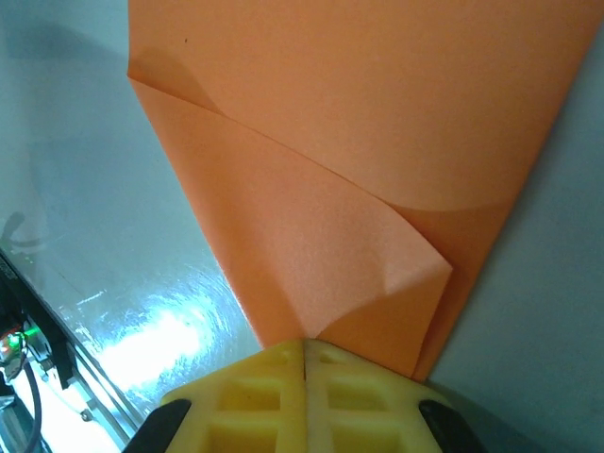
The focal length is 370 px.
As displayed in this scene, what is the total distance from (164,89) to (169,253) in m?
0.054

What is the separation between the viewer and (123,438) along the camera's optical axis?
25.5cm

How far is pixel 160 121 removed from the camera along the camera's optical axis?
101mm

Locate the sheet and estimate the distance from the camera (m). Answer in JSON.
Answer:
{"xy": [396, 105], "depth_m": 0.059}

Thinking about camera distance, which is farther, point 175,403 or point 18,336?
point 18,336

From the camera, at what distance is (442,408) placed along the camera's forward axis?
61mm

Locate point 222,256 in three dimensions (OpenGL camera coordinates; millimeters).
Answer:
(-22, -8, -103)

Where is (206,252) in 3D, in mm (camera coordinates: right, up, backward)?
(-28, -8, -109)

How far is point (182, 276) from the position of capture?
0.124 meters

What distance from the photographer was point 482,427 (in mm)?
69

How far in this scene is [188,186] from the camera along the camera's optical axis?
0.103 meters

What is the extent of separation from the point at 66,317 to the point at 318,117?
254mm

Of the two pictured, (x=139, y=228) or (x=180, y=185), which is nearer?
(x=180, y=185)

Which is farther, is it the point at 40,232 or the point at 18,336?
the point at 18,336

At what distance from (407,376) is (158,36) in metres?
0.097

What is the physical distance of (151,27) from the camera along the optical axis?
9.1 centimetres

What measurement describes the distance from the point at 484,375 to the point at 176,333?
0.112 meters

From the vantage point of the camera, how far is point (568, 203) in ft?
0.160
